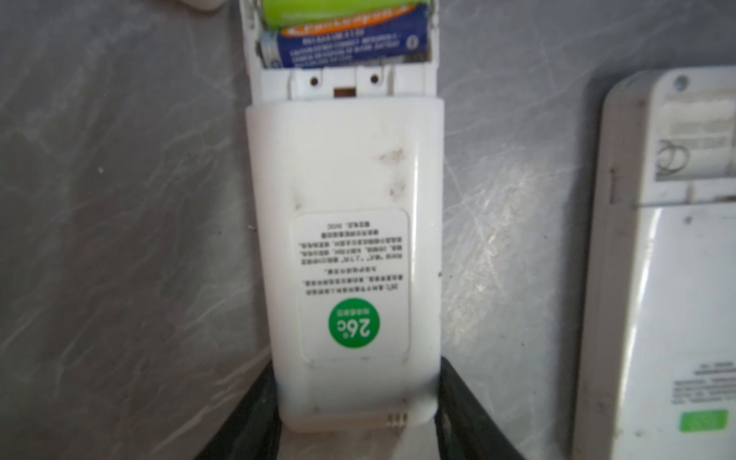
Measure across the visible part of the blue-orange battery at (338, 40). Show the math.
Actual size ≈ 4.4 cm
Edges: (261, 53), (428, 27)
Size in pixels = √((428 − 261)² + (53 − 27)²) = 169 px
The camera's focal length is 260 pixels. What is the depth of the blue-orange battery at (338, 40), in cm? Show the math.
Depth = focal length × actual size / size in pixels = 260 × 4.4 / 169 = 6.8 cm
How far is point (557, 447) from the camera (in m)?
0.103
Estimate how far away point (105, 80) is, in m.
0.082
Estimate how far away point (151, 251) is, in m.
0.091
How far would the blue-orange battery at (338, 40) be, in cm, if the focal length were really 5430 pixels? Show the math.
Depth = focal length × actual size / size in pixels = 5430 × 4.4 / 169 = 141.4 cm
